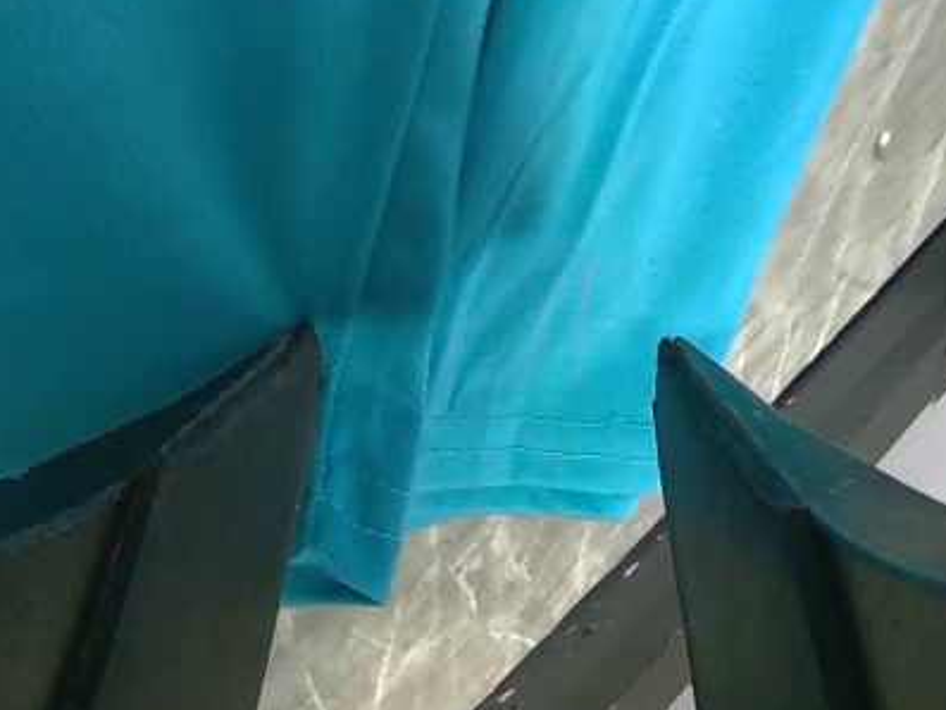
> If the jaws kept going straight ahead, would they pass within 20 mm of the cloth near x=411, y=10?
[A] No
[B] Yes
[A]
> Let me know the depth of the cloth.
[A] 286 mm
[B] 413 mm
[C] 137 mm
[D] 198 mm
[C]
